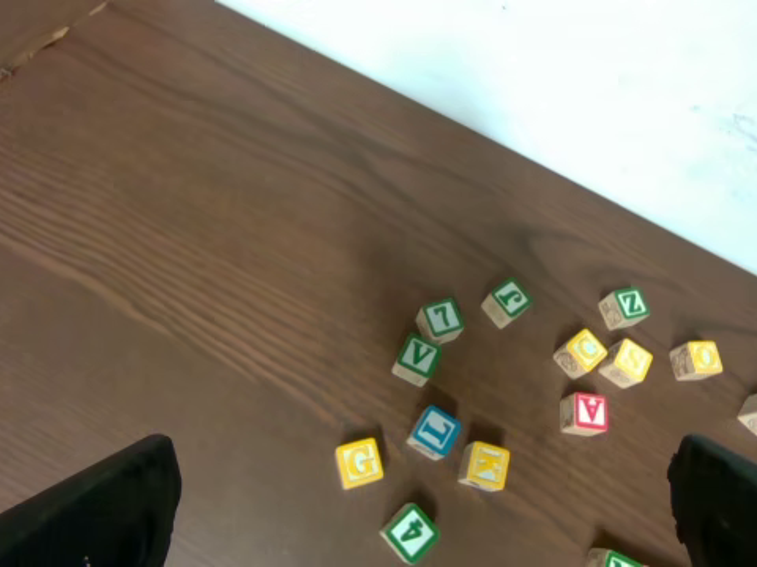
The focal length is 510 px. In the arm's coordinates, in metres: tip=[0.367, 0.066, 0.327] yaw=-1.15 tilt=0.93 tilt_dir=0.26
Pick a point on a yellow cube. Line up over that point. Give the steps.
Yellow cube: pixel (358, 459)
Going straight down, the gripper lands at: (329, 516)
Offset right in the picture: about 0.018 m
Offset up in the picture: about 0.039 m
Picture right, in the arm's axes = (cos(yaw), sin(yaw)) = (cos(-1.15), sin(-1.15)) = (0.408, -0.913)
Picture up, in the arm's axes = (-sin(yaw), cos(yaw)) = (0.913, 0.408)
Move = offset right * picture right + offset up * picture up = 0.018 * (0.408, -0.913) + 0.039 * (0.913, 0.408) = (0.043, -0.001) m
New position = tip + move = (0.367, 0.066) + (0.043, -0.001) = (0.410, 0.065) m
Length of the move = sqrt(0.043^2 + (-0.001)^2) = 0.043 m
Lined up before moving (within 0.02 m)? 0.043 >= 0.02, so no
